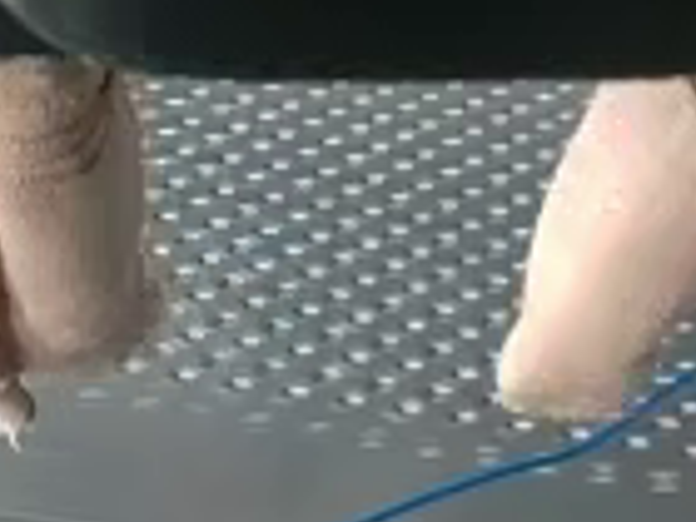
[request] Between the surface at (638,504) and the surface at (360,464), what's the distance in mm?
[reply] 94mm.
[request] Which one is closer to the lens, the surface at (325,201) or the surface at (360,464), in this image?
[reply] The surface at (360,464).
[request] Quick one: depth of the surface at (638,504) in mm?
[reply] 517mm.
